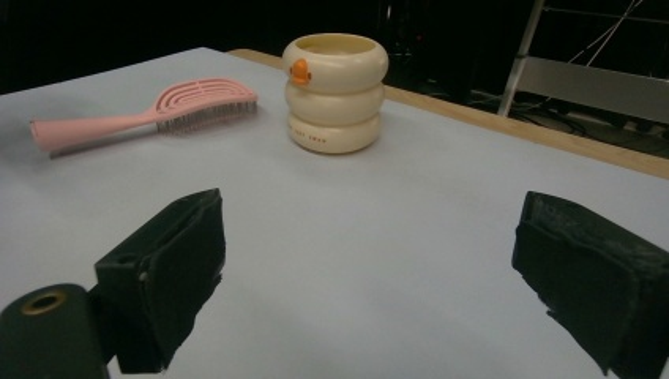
Q: Which word wrongly describes where the cup is relative to the pink handle, left or right?
A. left
B. right
A: A
Q: To crop this photo so the cup stays in but the pink handle is cut off, which side should I trim from, left or right?
A. right
B. left
A: B
Q: Viewing this photo on a small screen that starts at the top and scrolls down, which of the cup or the pink handle comes into view first?
A. the pink handle
B. the cup
A: B
Q: Measuring in pixels up from the bottom edge of the photo, is the pink handle at a greater height than the cup?
A. yes
B. no
A: B
